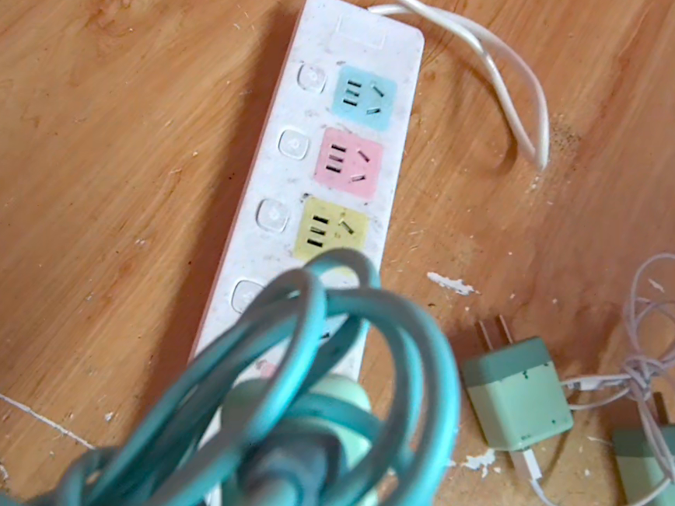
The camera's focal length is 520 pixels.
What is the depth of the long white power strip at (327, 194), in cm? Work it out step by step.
True size ≈ 7.7 cm
Opposite edges: (251, 170), (390, 214)
Size in pixels = √((390 − 251)² + (214 − 170)²) = 146 px
Depth = focal length × true size ÷ size in pixels = 520 × 7.7 ÷ 146 = 27.4 cm
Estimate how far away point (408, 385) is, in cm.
7.9
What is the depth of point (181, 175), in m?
0.30
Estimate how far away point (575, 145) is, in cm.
35.8
